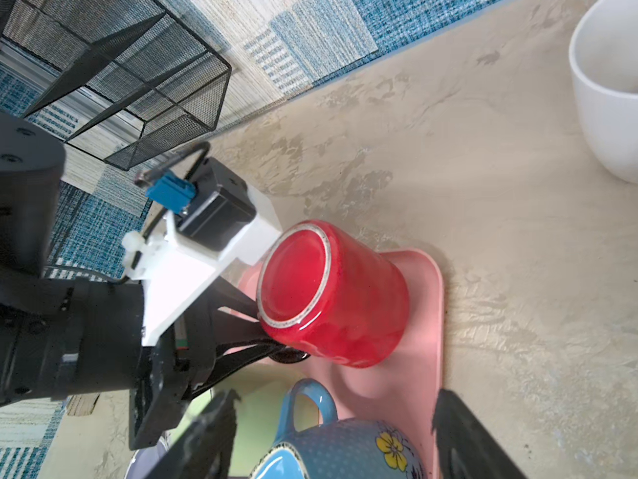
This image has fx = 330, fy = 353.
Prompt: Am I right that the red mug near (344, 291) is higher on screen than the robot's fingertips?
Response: Yes.

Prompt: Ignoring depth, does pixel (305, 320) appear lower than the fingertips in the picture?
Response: No.

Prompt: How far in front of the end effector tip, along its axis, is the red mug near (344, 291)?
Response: Roughly 106 mm ahead of the tips.

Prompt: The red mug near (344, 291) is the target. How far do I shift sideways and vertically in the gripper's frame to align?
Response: It's 8 mm right and 41 mm down in the gripper's frame.

